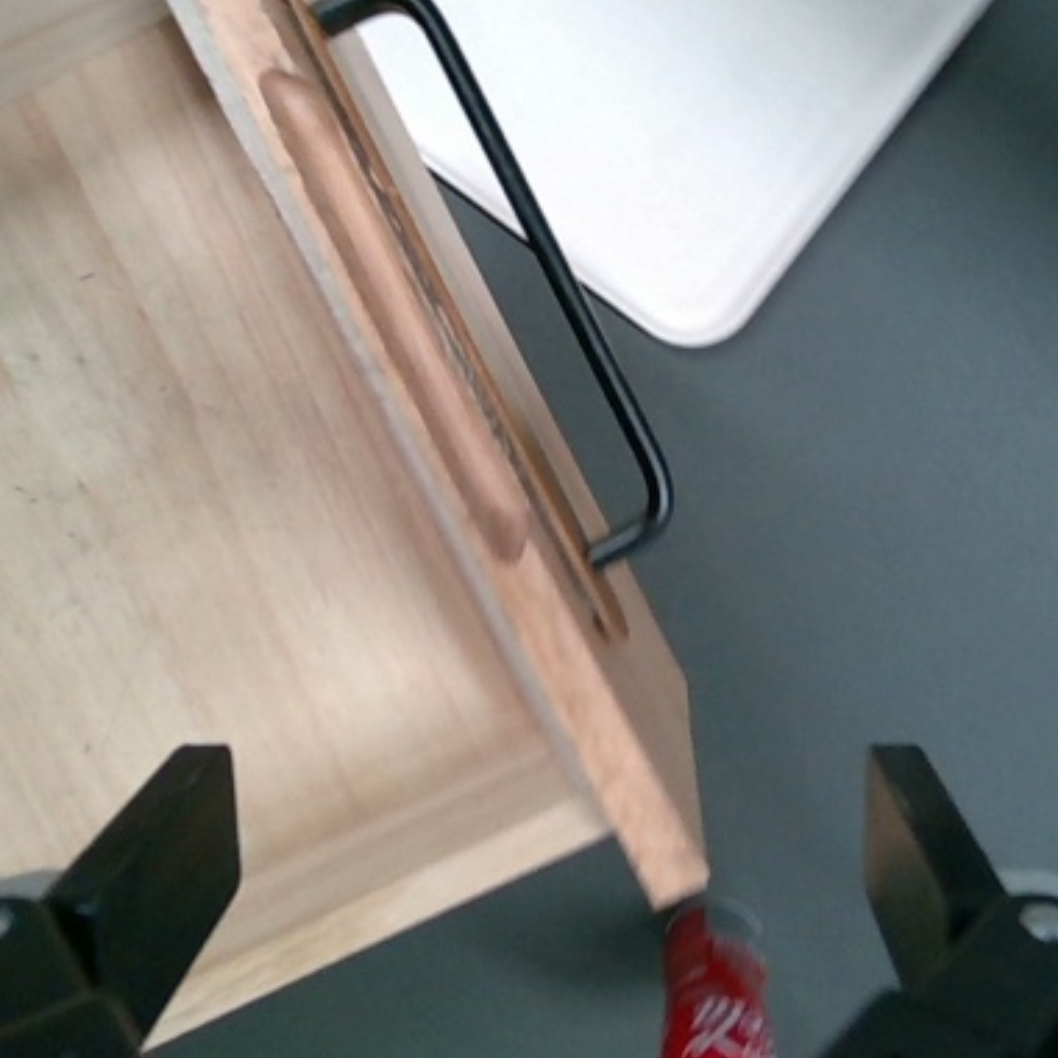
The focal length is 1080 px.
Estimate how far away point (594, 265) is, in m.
0.546
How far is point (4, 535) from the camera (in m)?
0.355
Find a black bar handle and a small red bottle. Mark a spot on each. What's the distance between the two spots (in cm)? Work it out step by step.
Black bar handle: pixel (561, 285), depth ≈ 28.3 cm
Small red bottle: pixel (714, 1012), depth ≈ 49.5 cm
Difference in the image plane ≈ 32.2 cm
Depth difference = 49.5 - 28.3 = 21.2 cm
Total distance = √(difference in the image plane² + depth difference²) = √(32.2² + 21.2²) = 38.6 cm
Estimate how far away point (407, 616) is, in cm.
35.6
